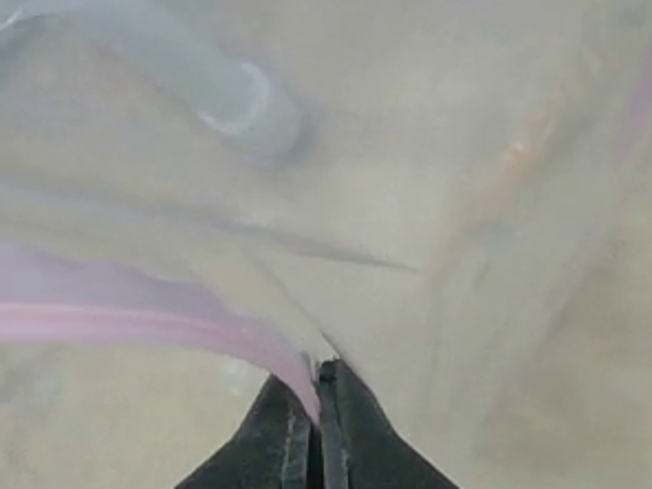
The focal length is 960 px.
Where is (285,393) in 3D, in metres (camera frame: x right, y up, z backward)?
(-0.006, -0.021, -0.136)

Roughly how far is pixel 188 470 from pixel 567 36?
0.259m

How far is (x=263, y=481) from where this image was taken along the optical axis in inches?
3.89

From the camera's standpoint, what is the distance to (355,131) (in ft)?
1.449

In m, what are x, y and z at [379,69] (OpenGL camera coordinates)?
(0.025, 0.082, -0.446)

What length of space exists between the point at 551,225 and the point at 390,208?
0.072 meters

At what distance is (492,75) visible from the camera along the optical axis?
428 mm

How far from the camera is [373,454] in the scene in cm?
10.8

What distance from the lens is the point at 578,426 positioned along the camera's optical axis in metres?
0.377

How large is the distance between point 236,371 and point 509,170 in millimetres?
154

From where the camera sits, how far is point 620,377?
1.230ft

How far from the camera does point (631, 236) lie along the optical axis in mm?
386

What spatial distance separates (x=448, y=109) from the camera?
16.98 inches

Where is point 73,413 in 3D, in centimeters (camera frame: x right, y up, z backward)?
(-12.4, -8.3, -47.3)

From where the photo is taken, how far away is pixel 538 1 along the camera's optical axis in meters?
0.427
